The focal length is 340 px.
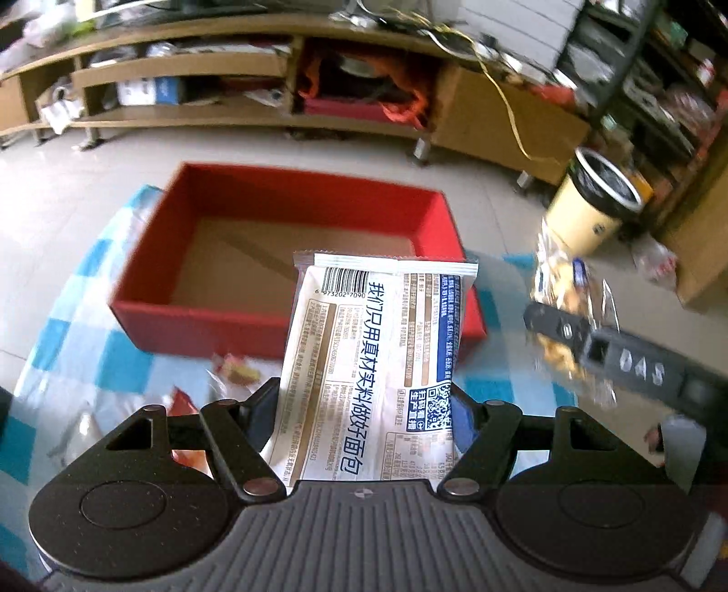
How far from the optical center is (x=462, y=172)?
1.034 m

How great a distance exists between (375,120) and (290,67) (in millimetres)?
274

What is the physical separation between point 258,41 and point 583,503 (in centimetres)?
95.6

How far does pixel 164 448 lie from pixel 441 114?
0.940 m

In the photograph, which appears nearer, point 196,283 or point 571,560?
point 571,560

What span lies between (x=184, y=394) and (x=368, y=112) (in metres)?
0.842

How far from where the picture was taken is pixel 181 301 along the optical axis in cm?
28.6

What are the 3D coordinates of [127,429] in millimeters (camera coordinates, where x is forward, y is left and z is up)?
(72, 64, -33)

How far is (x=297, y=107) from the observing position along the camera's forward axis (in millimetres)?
804

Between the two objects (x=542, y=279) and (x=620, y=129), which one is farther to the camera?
(x=620, y=129)

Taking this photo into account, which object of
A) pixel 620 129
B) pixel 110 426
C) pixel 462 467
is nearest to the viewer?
pixel 462 467

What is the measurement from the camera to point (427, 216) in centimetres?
37.4

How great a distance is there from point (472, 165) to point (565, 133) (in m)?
0.384

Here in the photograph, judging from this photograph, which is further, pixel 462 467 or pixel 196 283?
pixel 196 283

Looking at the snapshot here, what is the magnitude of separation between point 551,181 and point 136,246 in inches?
42.35

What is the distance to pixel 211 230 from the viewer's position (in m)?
0.339

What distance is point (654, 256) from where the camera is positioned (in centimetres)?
93.9

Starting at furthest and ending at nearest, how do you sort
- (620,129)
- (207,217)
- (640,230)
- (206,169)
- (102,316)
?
(640,230), (620,129), (207,217), (206,169), (102,316)

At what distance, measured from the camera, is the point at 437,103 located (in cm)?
82.1

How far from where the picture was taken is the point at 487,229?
0.896m

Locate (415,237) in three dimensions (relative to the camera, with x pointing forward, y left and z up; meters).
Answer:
(0.397, -0.062, 0.084)

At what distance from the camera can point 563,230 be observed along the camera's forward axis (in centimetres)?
90.7

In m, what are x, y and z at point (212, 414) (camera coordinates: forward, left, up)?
(0.091, 0.045, -0.032)
